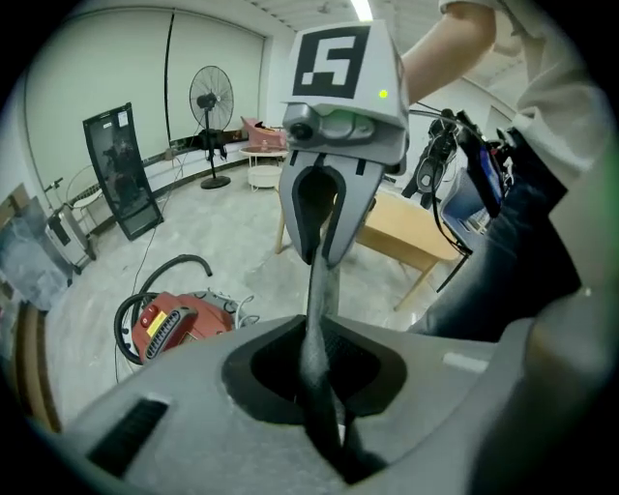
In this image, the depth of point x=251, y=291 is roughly 75.4 centimetres.
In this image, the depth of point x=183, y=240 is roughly 93.4 centimetres.
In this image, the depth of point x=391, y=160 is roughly 8.5 centimetres.
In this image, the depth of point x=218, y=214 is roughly 123.4 centimetres.
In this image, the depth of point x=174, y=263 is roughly 76.0 centimetres.
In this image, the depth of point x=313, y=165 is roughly 12.1 centimetres.
